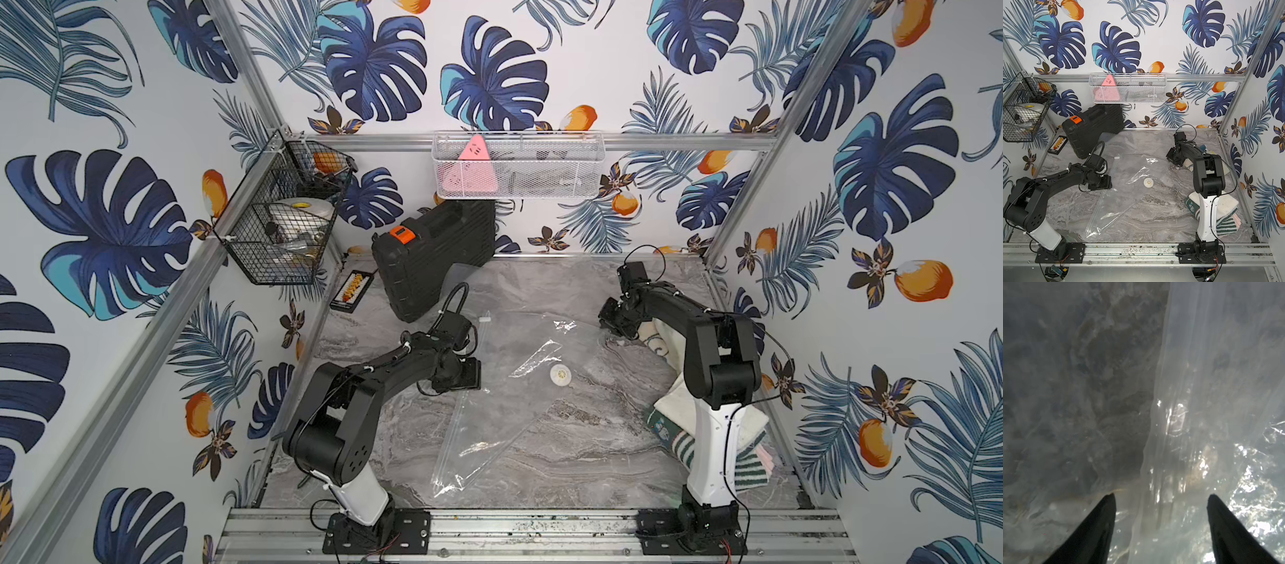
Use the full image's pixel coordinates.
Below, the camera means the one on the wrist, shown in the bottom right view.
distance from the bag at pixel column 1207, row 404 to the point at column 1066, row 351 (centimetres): 9.1
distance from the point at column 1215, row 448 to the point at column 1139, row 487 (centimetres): 6.3
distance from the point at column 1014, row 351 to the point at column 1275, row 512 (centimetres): 22.9
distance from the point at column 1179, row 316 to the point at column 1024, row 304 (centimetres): 8.0
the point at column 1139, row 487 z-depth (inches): 4.6
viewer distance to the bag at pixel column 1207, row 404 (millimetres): 106
